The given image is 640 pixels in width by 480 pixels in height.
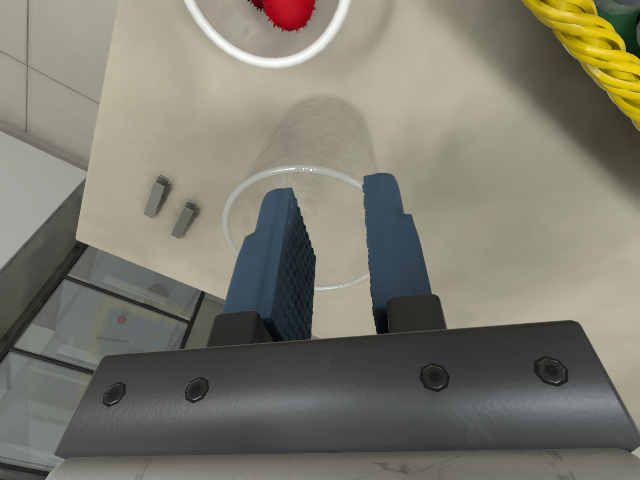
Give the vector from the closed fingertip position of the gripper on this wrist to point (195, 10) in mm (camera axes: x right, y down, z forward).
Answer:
(-63, -97, 29)

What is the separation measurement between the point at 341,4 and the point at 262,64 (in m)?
0.046

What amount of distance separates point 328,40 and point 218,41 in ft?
0.172

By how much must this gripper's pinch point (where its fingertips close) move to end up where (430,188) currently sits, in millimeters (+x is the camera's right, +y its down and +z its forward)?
(85, -36, 160)

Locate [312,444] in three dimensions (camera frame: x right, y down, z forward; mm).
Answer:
(-1, 32, 56)

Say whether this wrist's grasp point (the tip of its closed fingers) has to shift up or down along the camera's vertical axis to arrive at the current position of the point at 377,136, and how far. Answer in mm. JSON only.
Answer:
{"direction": "up", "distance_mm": 70}

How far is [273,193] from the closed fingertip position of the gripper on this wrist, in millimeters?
27

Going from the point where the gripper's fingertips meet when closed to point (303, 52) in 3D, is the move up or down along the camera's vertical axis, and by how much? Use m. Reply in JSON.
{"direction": "up", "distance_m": 0.083}

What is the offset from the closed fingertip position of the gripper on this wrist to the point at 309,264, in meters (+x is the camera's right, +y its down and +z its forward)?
(-0.010, 0.016, 0.001)

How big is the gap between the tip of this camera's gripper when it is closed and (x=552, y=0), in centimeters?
11.9

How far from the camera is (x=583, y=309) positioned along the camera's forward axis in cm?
38.8

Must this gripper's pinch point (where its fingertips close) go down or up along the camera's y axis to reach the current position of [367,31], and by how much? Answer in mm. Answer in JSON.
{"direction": "up", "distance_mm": 119}

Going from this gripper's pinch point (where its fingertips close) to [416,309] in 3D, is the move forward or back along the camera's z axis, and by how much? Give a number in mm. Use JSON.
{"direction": "back", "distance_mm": 57}

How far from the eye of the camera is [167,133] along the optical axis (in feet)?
0.905

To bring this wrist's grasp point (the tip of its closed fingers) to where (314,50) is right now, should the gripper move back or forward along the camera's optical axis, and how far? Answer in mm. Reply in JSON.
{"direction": "forward", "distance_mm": 36}

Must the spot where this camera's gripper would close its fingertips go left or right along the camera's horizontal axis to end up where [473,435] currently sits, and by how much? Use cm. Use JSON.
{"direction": "right", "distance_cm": 1.6}

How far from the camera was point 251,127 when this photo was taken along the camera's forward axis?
26.6cm

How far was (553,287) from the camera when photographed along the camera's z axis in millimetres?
366

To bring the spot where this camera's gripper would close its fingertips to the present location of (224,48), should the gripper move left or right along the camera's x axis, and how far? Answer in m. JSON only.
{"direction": "left", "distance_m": 0.052}
